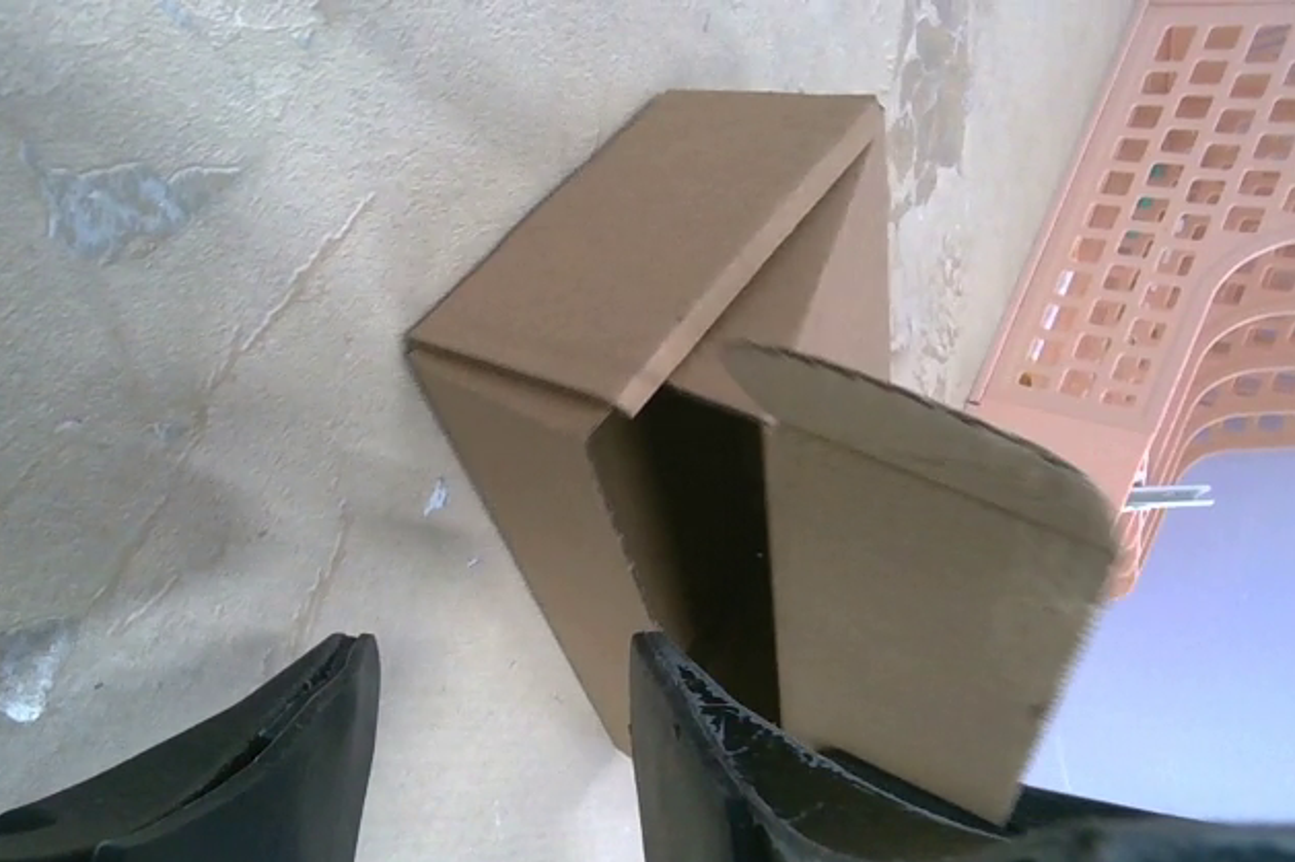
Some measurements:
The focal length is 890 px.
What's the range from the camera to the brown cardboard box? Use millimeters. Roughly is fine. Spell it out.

one hundred ninety-five millimetres

